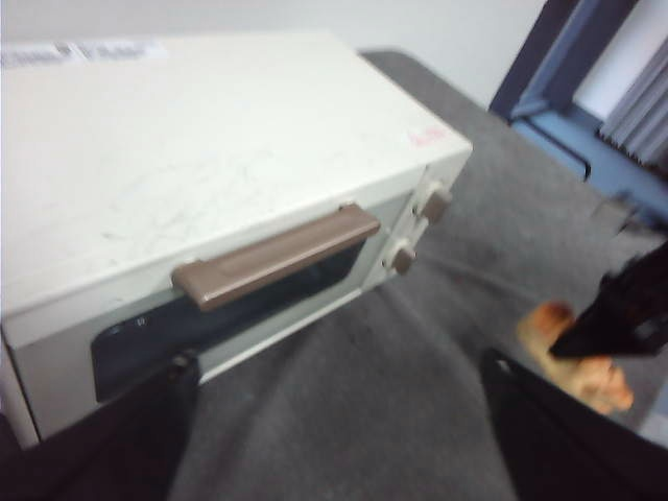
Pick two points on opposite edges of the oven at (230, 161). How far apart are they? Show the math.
Real span ≈ 28.3 cm
Edge pixels: (224, 35), (241, 361)
Apparent span = √((241 − 224)² + (361 − 35)²) = 326 px
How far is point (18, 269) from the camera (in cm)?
20.3
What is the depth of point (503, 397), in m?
0.103
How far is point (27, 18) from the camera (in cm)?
57.9
